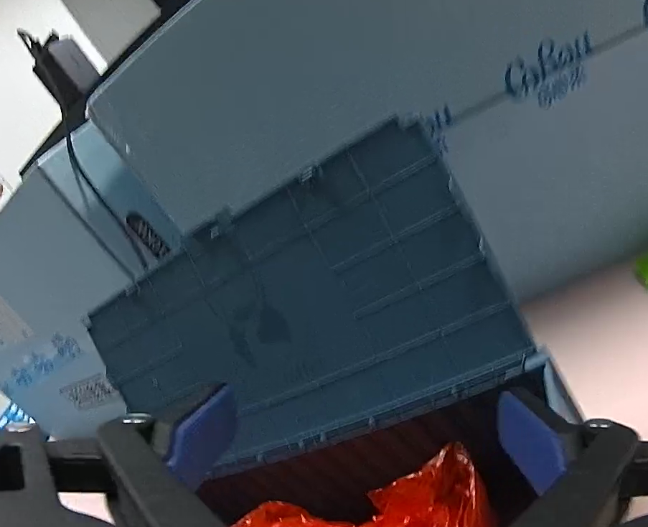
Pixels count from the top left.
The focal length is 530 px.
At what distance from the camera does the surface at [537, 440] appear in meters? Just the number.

0.102

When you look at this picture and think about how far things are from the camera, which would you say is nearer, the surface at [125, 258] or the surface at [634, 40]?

surface at [634, 40]

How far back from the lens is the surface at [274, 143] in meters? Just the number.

0.313

